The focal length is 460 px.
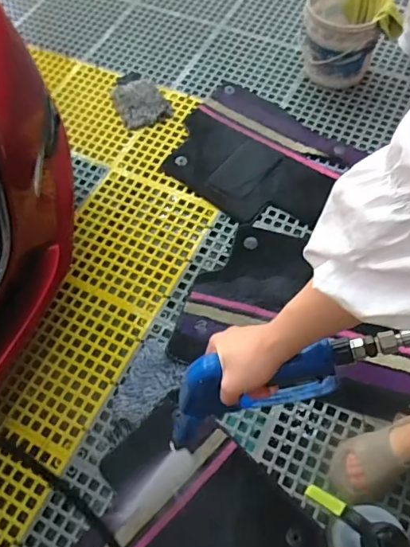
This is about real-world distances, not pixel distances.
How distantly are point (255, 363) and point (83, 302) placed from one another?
2.755 feet

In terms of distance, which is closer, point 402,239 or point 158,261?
point 402,239

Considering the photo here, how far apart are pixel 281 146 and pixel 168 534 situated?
1088 millimetres

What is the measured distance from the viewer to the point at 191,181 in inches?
54.25

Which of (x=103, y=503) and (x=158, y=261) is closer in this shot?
(x=103, y=503)

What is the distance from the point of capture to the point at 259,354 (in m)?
0.45

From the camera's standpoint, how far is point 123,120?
1449 mm

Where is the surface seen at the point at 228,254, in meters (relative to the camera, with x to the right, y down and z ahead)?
(0.065, -0.053, 1.277)

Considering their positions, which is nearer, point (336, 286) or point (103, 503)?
point (336, 286)

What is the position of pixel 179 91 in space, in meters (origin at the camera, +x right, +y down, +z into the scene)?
(-0.082, -0.596, 1.508)

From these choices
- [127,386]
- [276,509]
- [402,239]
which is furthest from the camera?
[127,386]

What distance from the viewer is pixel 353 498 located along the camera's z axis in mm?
962

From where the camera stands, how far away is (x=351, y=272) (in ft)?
1.16

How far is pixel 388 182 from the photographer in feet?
1.06

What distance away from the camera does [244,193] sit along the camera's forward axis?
1350 millimetres

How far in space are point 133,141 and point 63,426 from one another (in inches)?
33.84

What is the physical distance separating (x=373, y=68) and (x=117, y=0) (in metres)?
0.92

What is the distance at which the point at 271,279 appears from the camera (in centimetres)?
119.7

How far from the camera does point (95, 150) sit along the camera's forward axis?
55.89 inches

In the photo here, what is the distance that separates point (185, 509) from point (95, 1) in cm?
164.2

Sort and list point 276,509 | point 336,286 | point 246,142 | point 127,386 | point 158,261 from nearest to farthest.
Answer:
point 336,286
point 276,509
point 127,386
point 158,261
point 246,142

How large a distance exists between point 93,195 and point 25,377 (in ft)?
1.80

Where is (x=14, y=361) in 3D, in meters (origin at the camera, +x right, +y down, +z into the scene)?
(-0.473, 0.220, 1.148)
